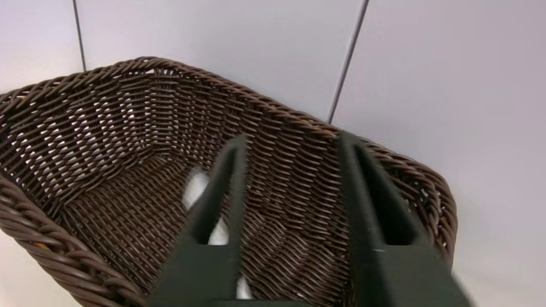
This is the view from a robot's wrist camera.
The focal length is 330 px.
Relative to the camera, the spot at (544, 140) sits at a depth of 19.0 cm.
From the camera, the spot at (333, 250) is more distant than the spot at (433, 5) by 8.1 cm.
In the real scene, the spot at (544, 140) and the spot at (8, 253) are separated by 37.2 cm, point to point.
